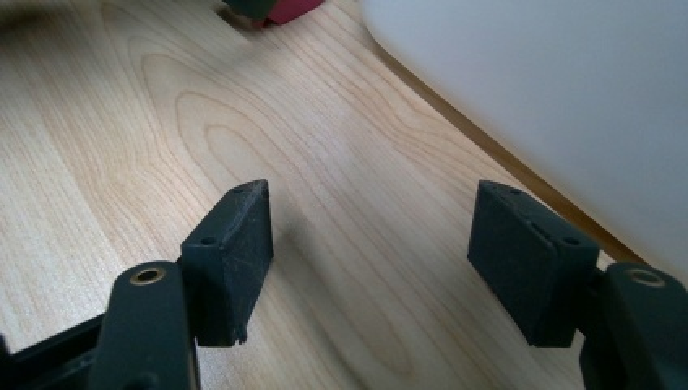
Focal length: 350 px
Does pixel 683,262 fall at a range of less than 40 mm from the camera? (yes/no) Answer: no
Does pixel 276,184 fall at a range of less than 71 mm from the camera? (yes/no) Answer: no
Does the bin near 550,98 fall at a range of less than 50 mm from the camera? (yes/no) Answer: no
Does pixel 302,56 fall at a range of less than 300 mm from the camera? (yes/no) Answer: yes
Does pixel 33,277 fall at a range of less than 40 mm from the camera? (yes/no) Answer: no
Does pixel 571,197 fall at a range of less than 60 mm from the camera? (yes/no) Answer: no
